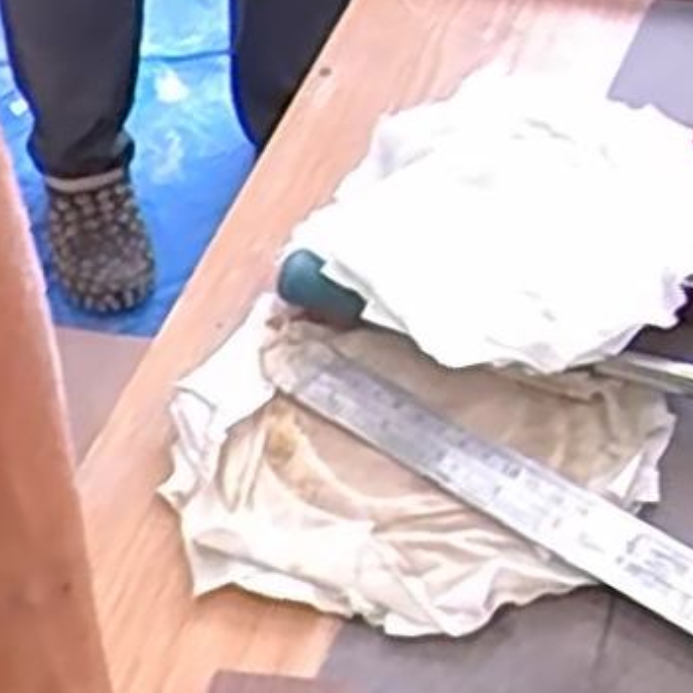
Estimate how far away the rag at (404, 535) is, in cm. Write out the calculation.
Opposite edges: (177, 381), (650, 503)
True size ≈ 18.0 cm
Size in the image = √((650 − 177)² + (503 − 381)²) = 488 px
Focal length ≈ 1420 px
Depth = focal length × true size ÷ size in the image = 1420 × 18.0 ÷ 488 = 52.4 cm
